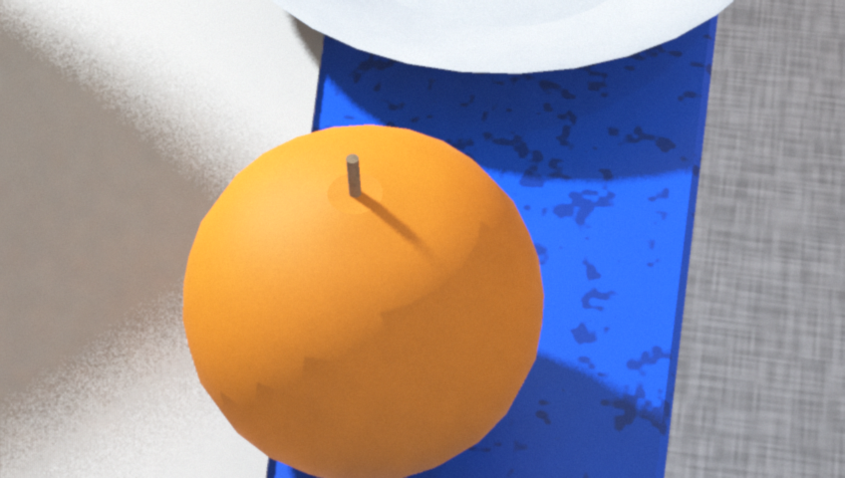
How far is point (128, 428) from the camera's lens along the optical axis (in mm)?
394

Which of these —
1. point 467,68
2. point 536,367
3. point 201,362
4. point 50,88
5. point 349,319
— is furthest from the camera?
point 50,88

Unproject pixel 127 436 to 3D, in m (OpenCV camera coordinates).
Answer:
(-0.067, 0.045, 0.392)

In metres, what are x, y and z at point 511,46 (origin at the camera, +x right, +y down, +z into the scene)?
(0.023, -0.051, 0.453)

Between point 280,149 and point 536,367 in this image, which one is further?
point 536,367

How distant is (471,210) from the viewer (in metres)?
0.348

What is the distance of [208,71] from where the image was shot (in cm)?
46.7

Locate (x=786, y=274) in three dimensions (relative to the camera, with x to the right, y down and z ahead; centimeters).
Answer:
(31.7, 3.1, 150.5)

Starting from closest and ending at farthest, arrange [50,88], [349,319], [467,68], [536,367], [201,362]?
[349,319]
[201,362]
[536,367]
[467,68]
[50,88]

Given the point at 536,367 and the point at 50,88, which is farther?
the point at 50,88

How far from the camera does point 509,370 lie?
1.152ft

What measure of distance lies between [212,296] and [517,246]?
0.063 m

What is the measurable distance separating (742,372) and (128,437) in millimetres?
1101

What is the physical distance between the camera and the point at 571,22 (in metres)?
0.468

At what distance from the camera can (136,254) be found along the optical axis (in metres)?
0.427

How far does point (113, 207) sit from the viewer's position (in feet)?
1.433

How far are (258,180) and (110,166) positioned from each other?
0.104 m

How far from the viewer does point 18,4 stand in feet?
1.596

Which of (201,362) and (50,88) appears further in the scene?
(50,88)

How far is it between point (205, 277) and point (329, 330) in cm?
3.2

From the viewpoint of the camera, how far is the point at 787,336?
1.463m

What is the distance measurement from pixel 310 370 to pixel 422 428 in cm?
2.6

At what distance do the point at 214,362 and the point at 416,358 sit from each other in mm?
43
